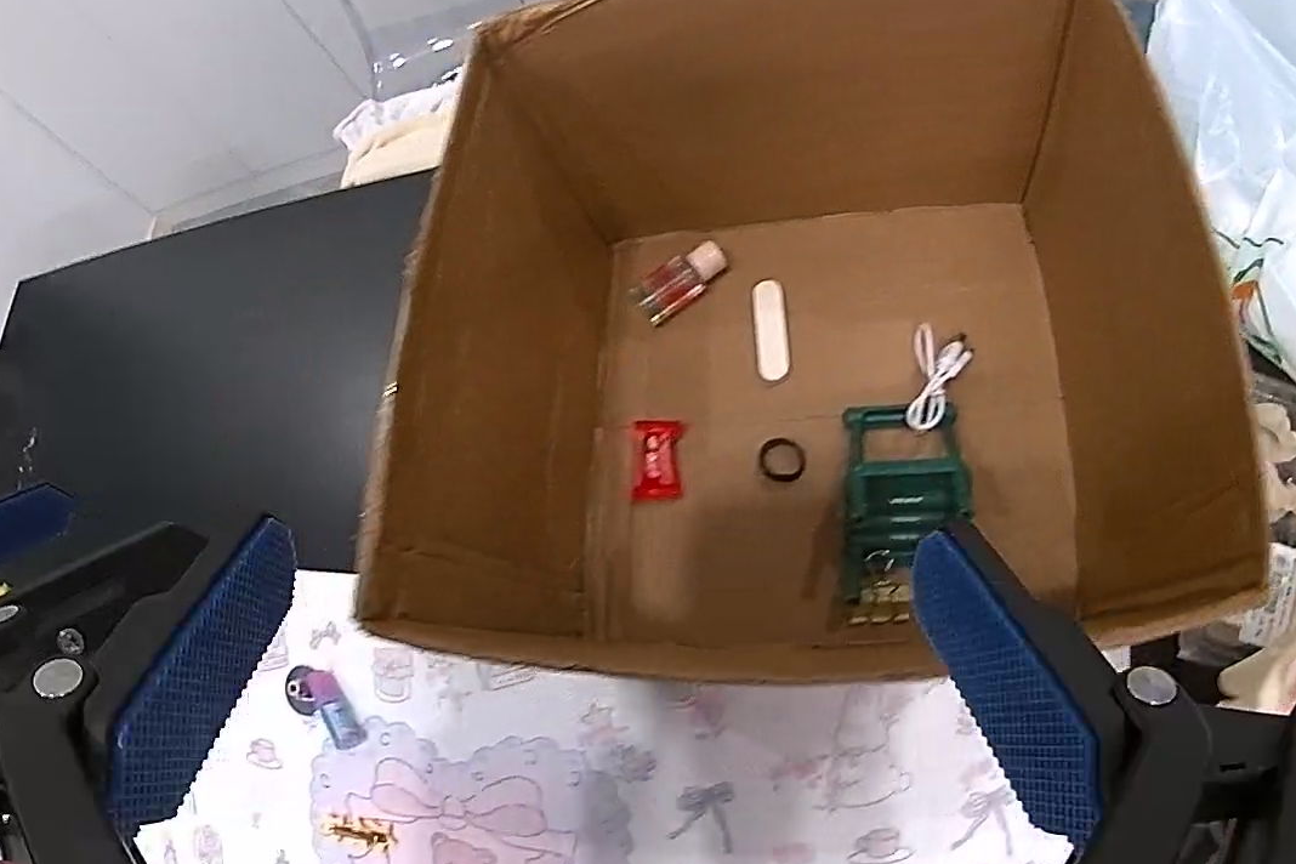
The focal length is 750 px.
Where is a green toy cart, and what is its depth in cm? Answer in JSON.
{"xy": [897, 510], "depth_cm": 32.2}
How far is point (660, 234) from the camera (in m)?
0.437
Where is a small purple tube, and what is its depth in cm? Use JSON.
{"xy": [335, 706], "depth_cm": 42.6}
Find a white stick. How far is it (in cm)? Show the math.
Location: (772, 312)
Edges: (766, 279), (776, 382)
Apparent size = √((776 − 766)² + (382 − 279)²) = 103 px
Actual size ≈ 5.6 cm
Depth = focal length × actual size / apparent size = 750 × 5.6 / 103 = 40.8 cm
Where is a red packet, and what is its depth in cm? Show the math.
Location: (657, 460)
Edges: (657, 420), (657, 502)
Apparent size = 502 − 420 = 82 px
Actual size ≈ 4.5 cm
Depth = focal length × actual size / apparent size = 750 × 4.5 / 82 = 41.2 cm
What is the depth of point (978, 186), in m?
0.363
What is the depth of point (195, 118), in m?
1.333
